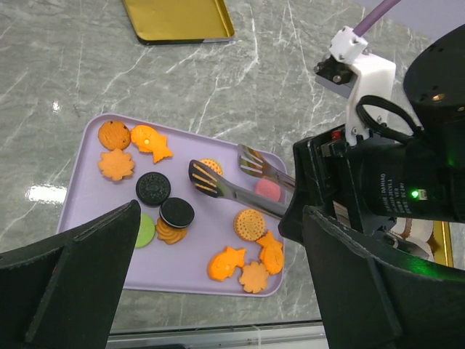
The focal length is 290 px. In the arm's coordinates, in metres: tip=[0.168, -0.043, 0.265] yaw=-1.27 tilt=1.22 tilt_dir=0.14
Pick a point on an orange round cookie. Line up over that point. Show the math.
Orange round cookie: at (249, 221)
Where the gripper would land: (151, 242)
Offset right in the image ≈ 0.138 m
Offset up in the image ≈ 0.037 m
Image right, in the arm's axes = (cos(yaw), sin(yaw)) = (cos(-1.27), sin(-1.27)) = (0.296, -0.955)
Image up, in the arm's axes = (-sin(yaw), cos(yaw)) = (0.955, 0.296)
Move = offset right × image right + offset up × image up = 0.138 × (0.296, -0.955) + 0.037 × (0.955, 0.296) = (0.076, -0.121) m
Goal = tip + move = (0.168, -0.043) + (0.076, -0.121) = (0.244, -0.164) m
Distance to move = √(0.076² + (-0.121)²) = 0.143 m
Lined up to begin with (within 0.02 m)? 0.143 ≥ 0.02, so no
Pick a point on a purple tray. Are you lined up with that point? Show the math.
Purple tray: at (162, 267)
Where the gripper would land: (151, 242)
Offset right in the image ≈ 0.018 m
Offset up in the image ≈ -0.031 m
Image right, in the arm's axes = (cos(yaw), sin(yaw)) = (cos(-1.27), sin(-1.27)) = (0.296, -0.955)
Image up, in the arm's axes = (-sin(yaw), cos(yaw)) = (0.955, 0.296)
Move = offset right × image right + offset up × image up = 0.018 × (0.296, -0.955) + (-0.031) × (0.955, 0.296) = (-0.024, -0.026) m
Goal = tip + move = (0.168, -0.043) + (-0.024, -0.026) = (0.144, -0.069) m
Distance to move = √((-0.024)² + (-0.026)²) = 0.035 m
Lined up (within 0.02 m)? 0.035 ≥ 0.02, so no
